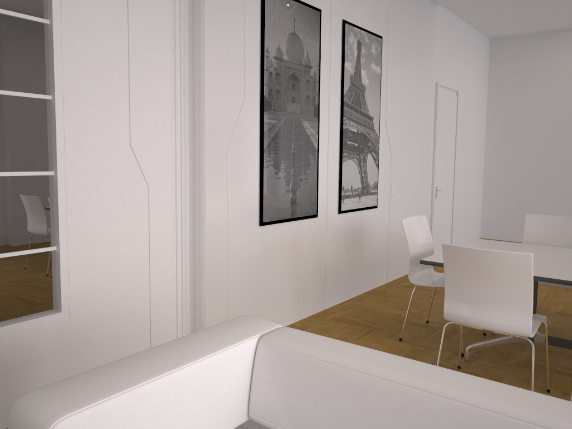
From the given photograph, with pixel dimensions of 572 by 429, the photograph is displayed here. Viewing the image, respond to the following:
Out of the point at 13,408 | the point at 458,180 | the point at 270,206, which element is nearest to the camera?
the point at 13,408

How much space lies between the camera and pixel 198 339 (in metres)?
1.47

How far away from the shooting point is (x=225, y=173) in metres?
3.45

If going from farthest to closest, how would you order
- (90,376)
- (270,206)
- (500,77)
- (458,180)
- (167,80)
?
(500,77), (458,180), (270,206), (167,80), (90,376)

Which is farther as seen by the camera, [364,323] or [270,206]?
[364,323]

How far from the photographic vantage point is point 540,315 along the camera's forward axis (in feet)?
9.68

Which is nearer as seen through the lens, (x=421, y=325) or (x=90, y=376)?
(x=90, y=376)

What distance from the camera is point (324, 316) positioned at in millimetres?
4398

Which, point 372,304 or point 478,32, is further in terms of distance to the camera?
point 478,32

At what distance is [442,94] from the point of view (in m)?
6.95

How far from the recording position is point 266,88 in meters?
3.71

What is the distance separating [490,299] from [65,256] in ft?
7.71

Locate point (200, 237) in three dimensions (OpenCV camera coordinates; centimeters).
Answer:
(-58, 23, 336)

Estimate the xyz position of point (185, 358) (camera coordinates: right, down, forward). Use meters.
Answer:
(-0.27, 0.42, 1.34)

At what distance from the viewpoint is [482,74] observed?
844 centimetres

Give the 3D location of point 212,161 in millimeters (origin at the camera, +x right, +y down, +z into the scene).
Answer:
(-495, -286, 3336)

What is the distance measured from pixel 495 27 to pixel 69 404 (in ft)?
27.5

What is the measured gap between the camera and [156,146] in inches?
124

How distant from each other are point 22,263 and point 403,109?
4330mm

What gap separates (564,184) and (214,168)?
6.90 metres

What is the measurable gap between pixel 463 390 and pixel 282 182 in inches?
113

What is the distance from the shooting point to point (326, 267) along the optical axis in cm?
457

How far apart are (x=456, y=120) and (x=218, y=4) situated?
5.19 m
